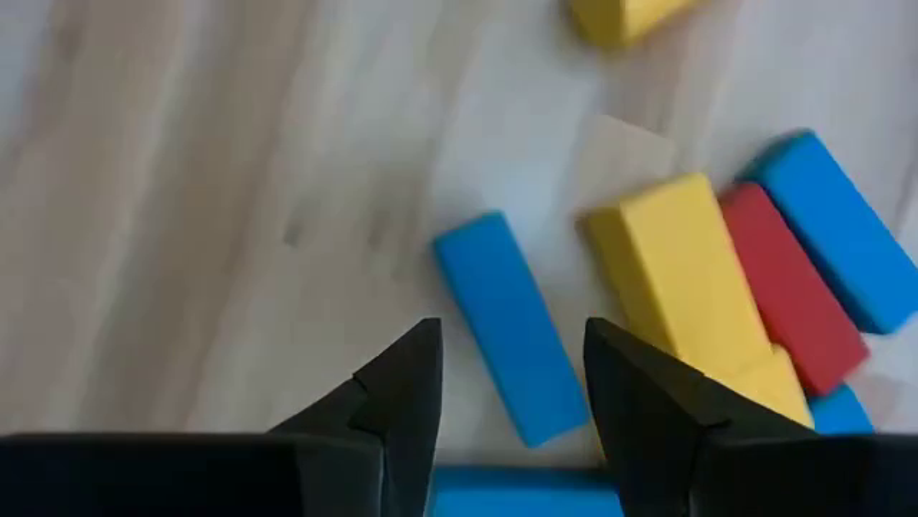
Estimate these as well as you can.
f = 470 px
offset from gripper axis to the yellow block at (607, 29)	right 34 millimeters, up 73 millimeters
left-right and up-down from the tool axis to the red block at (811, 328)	right 113 millimeters, down 25 millimeters
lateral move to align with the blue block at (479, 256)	left 6 millimeters
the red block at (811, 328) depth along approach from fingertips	51 millimeters
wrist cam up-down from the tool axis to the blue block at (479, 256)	up 4 millimeters
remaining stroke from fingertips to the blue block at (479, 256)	47 millimeters
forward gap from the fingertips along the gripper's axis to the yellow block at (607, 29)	67 millimeters
